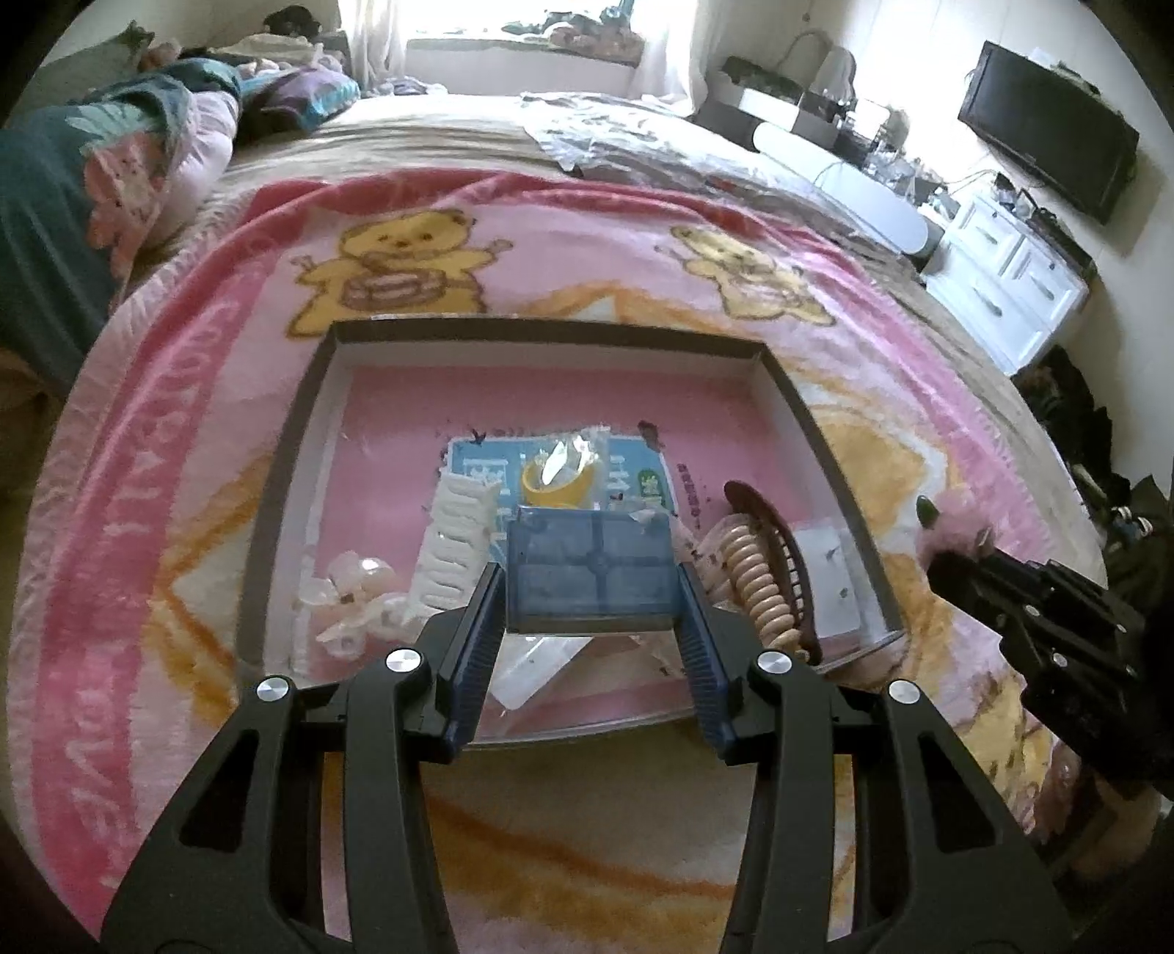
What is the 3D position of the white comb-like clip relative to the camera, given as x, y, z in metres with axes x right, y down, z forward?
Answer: (-0.051, 0.028, 0.172)
